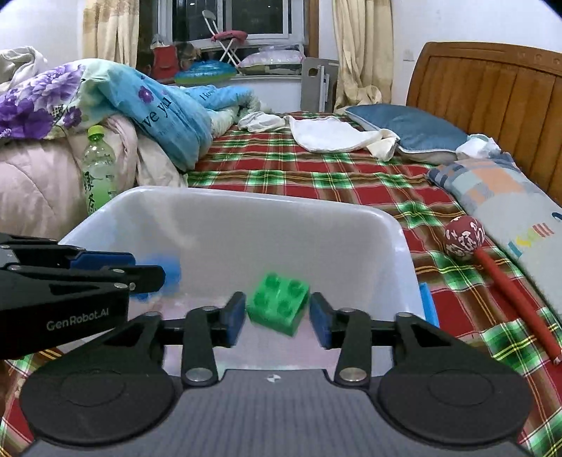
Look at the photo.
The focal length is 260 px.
What's the distance to the white plastic bin at (246, 198) from the camera position? (Unit: inches) Answer in JSON.
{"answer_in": 8.9}
Does the green tea bottle at (98, 169) sit beyond the 30 inches mark from the camera? Answer in JSON.
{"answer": false}
What's the distance from my viewpoint to the red patterned mallet at (464, 239)? (Unit: inches) Answer in JSON.
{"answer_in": 13.0}
Is the distance from the camera to the surface at (373, 236) greater than the distance to the surface at (109, 282)? Answer in JSON.
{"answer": true}
Okay, the surface at (357, 294) versus the tilted green studded brick at (279, 307): which one's closer to the camera? Answer in JSON.
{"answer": "tilted green studded brick at (279, 307)"}
